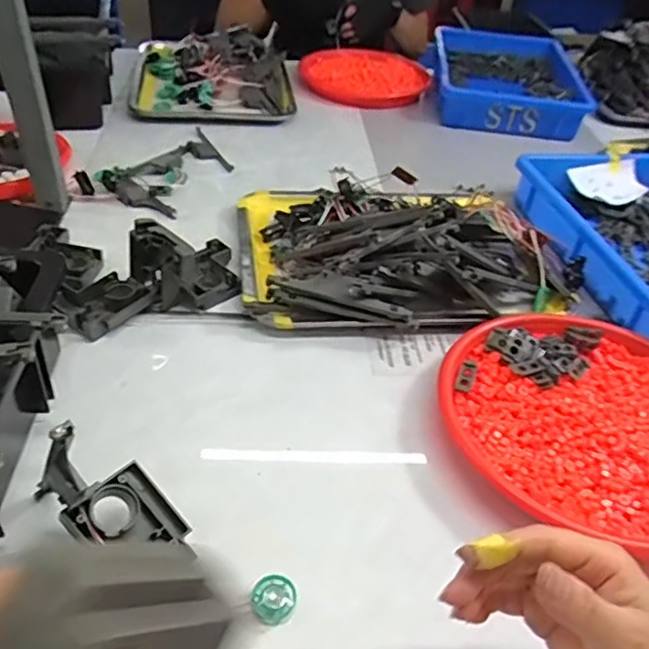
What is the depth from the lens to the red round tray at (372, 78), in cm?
108.0
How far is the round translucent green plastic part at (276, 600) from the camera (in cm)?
38.4
